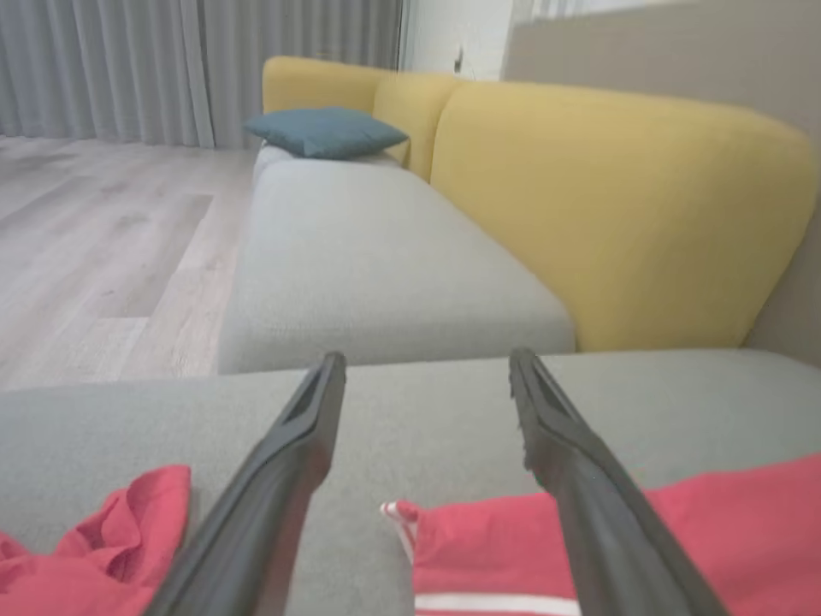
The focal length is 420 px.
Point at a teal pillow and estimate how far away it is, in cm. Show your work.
Pixel: (325, 131)
Edge pixels: (252, 133), (405, 133)
Size in pixels = 405 - 252 = 153 px
Physical size ≈ 59.7 cm
Distance from the camera = focal length * physical size / size in pixels = 420 * 59.7 / 153 = 163.9 cm
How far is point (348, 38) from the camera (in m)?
3.113
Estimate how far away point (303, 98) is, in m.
2.455
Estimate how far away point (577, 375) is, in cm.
47.1
